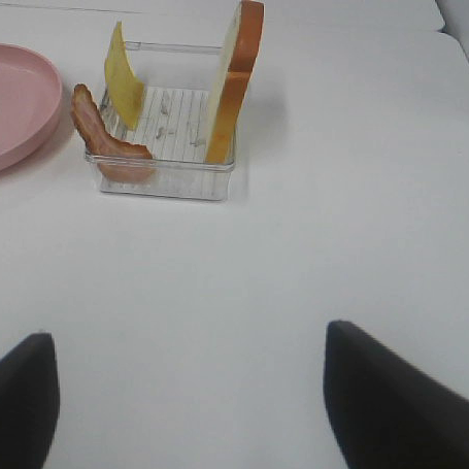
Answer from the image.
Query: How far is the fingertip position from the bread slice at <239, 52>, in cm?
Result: 34.1
